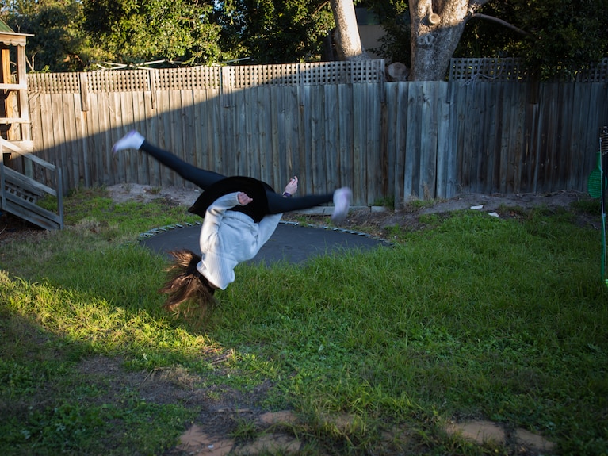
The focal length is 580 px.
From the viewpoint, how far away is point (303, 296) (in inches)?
197

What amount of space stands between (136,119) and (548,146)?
6559 millimetres

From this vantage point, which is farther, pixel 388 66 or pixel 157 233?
pixel 388 66

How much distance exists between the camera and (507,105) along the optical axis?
846 centimetres

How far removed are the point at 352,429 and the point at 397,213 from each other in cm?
567

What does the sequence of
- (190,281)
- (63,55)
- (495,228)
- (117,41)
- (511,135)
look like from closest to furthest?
1. (190,281)
2. (495,228)
3. (511,135)
4. (117,41)
5. (63,55)

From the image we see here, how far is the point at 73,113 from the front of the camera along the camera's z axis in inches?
396

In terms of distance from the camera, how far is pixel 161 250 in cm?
652

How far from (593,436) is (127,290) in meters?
3.80

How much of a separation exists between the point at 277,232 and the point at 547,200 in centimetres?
382

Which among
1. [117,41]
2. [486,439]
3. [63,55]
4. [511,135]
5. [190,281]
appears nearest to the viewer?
[486,439]

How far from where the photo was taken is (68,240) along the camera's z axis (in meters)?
7.21

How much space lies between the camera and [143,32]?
10918mm

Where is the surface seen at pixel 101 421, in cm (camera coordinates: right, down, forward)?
(-114, 108, 322)

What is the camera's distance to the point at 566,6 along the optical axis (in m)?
8.04

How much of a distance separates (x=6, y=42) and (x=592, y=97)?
366 inches

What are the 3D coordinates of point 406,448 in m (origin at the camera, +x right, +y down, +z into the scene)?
(0.53, 1.15, 3.03)

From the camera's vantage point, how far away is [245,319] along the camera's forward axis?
4748 millimetres

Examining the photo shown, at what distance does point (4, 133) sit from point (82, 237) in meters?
4.18

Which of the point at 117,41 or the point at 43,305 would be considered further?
the point at 117,41

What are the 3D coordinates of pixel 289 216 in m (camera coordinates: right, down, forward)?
(-0.23, -0.19, 9.12)

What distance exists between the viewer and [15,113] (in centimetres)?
1024
